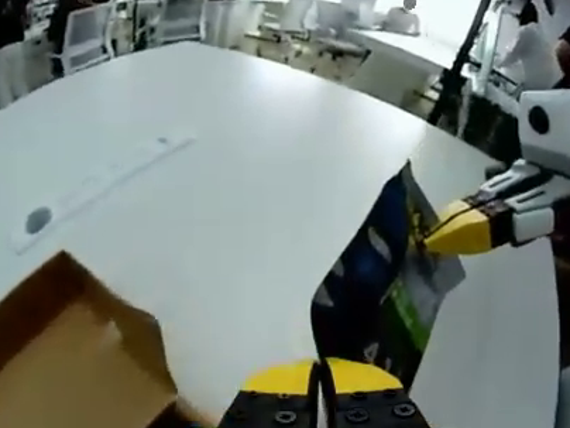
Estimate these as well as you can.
(1) Estimate the camera's range to point (566,100). Use cm.
Solution: 13.0 cm or so.
(2) Order point (172,58) and point (477,198) by distance to the camera: which is closest?
Solution: The closer one is point (477,198).
(3) Quick one: depth of point (507,284), in cm?
Solution: I'd estimate 28.8 cm.
(4) Which has the larger depth value, point (263,65) or point (399,130)?
Solution: Point (263,65) lies farther out.
(5) Depth of point (162,421) from the viewer, in cm?
Solution: The depth is 10.0 cm.
